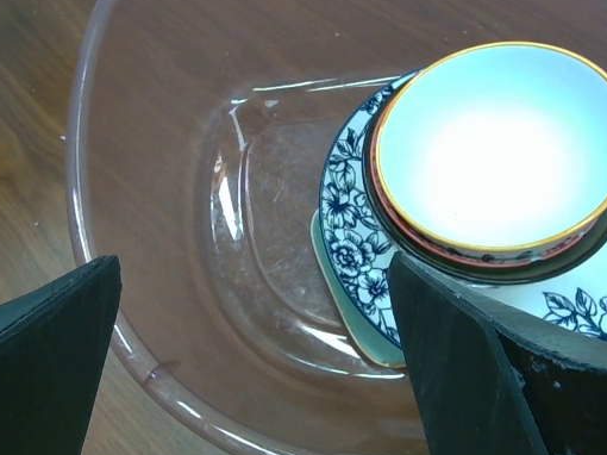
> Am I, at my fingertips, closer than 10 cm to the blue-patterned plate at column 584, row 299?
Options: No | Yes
No
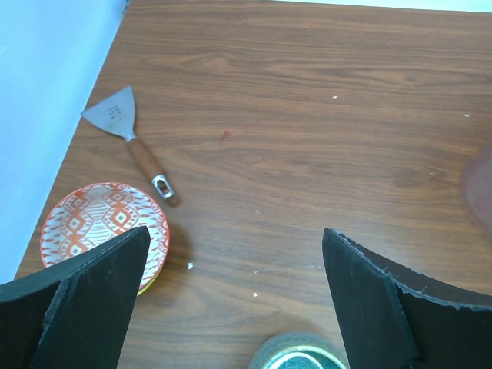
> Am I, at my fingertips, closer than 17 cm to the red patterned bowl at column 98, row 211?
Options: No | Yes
No
